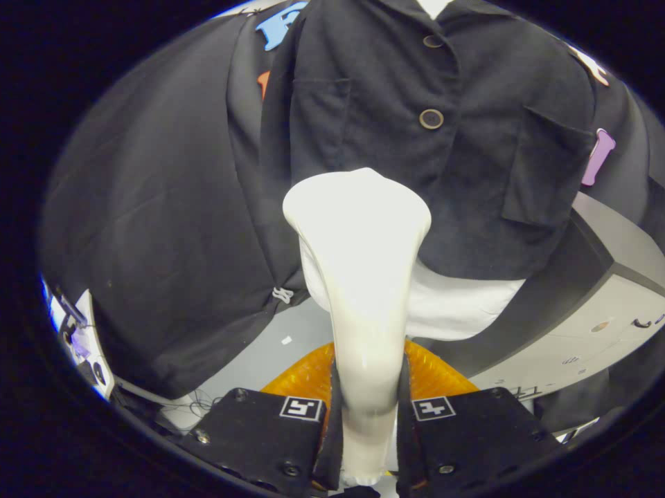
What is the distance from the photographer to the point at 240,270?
918mm

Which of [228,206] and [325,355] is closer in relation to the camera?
[325,355]

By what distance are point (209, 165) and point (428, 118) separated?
2.368 ft

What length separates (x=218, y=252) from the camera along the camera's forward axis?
80.7 centimetres

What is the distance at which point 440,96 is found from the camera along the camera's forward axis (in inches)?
4.57

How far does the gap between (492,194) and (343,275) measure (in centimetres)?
13.8

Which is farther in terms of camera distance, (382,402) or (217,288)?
(217,288)

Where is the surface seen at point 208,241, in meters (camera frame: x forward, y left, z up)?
(0.754, 0.480, 0.036)

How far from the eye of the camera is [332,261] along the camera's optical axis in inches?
4.89

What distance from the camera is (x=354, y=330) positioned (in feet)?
0.35

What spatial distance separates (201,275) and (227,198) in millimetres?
367

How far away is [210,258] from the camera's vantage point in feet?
2.60

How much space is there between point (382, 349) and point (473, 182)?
0.15m

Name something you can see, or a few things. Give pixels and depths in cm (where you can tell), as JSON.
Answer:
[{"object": "steamer", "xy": [360, 277], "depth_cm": 11.7}, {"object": "dark shirt", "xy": [436, 138], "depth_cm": 14.0}, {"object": "white mannequin torso", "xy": [464, 303]}]

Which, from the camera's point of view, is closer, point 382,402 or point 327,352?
point 382,402

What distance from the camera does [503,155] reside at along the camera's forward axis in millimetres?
117

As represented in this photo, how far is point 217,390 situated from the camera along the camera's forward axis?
0.71 m

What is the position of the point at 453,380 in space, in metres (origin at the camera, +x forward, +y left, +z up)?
(0.075, -0.053, -0.072)
